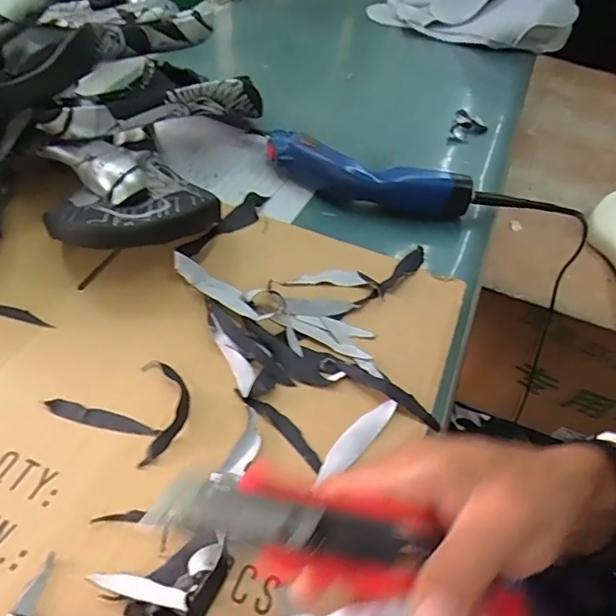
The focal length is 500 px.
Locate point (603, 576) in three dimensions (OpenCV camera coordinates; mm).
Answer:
(148, 135, 251)

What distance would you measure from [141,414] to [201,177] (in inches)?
11.47

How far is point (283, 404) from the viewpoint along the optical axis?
1.168 ft

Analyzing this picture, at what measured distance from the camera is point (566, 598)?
25.2 cm

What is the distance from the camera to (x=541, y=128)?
105.2cm

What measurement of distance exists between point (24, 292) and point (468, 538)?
37.0cm

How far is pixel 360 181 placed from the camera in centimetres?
50.4

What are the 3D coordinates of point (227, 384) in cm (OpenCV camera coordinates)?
(-5.7, 5.5, 35.9)

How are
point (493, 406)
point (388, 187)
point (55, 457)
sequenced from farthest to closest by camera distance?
point (493, 406)
point (388, 187)
point (55, 457)

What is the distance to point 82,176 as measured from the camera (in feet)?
1.344

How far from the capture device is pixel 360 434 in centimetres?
33.8

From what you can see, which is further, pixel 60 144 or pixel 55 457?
pixel 60 144

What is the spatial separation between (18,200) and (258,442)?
324 mm

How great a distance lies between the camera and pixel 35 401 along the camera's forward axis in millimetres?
338

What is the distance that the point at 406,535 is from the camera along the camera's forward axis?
7.52 inches

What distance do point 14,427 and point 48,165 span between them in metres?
0.249

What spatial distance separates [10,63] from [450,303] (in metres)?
0.408

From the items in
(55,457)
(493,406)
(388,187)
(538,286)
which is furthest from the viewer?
(493,406)

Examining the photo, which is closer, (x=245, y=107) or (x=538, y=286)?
(x=245, y=107)

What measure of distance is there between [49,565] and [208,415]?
121 mm

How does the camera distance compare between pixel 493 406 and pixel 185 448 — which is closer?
pixel 185 448

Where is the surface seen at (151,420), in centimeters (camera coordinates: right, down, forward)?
(-10.6, 7.6, 33.6)

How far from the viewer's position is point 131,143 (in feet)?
1.623
